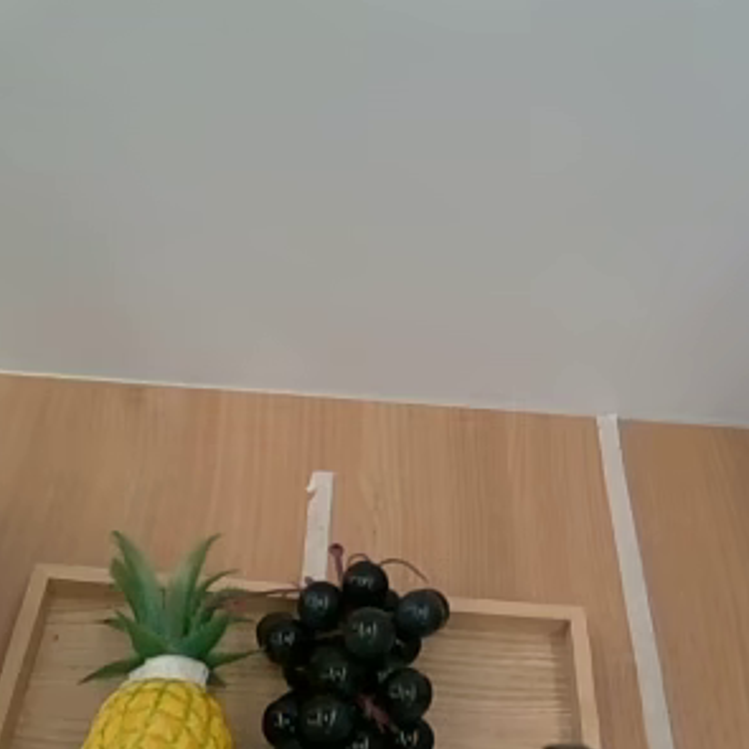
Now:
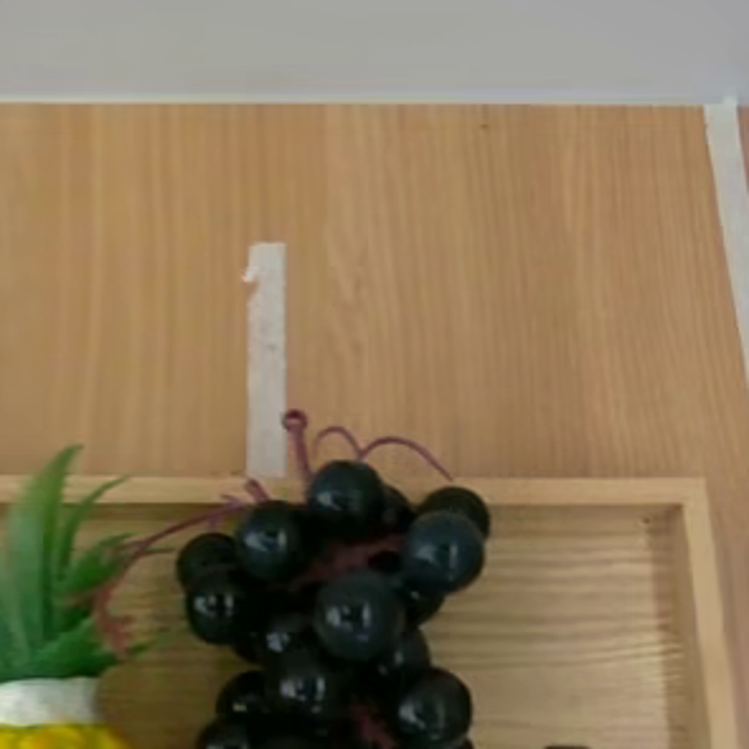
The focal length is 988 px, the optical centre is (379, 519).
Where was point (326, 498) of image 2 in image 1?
[354, 579]
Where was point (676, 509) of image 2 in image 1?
[566, 624]
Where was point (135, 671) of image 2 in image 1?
[221, 696]
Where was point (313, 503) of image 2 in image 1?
[345, 584]
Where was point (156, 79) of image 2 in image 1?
[264, 378]
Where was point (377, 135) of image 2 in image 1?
[394, 419]
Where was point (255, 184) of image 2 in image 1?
[318, 439]
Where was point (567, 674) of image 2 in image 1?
[496, 720]
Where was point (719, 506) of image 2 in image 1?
[598, 634]
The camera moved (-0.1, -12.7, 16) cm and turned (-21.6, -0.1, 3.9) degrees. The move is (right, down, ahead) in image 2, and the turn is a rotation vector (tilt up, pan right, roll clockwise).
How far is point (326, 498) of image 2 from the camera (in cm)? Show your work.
In image 1: (354, 579)
Lens distortion: small
Corrected for the turn = (354, 579) rotated by (21.6, 0.1, -3.9) degrees = (346, 198)
Disparity in y = 198 − 498 = -300 px
Pixels from centre = 198 − 519 = -321 px
Depth = (focal length × move down − pixels from centre × move ahead) / disparity = (988 × (-12.7) − (-321) × 16) / (-300) = (-12547.6 − (-5136)) / (-300) = -7411.6 / (-300) = 24.7 cm
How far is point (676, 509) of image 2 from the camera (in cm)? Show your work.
In image 1: (566, 624)
Lens distortion: small
Corrected for the turn = (566, 624) rotated by (21.6, 0.1, -3.9) degrees = (568, 231)
Disparity in y = 231 − 509 = -278 px
Pixels from centre = 231 − 519 = -288 px
Depth = (focal length × move down − pixels from centre × move ahead) / disparity = (988 × (-12.7) − (-288) × 16) / (-278) = (-12547.6 − (-4608)) / (-278) = -7939.6 / (-278) = 28.6 cm
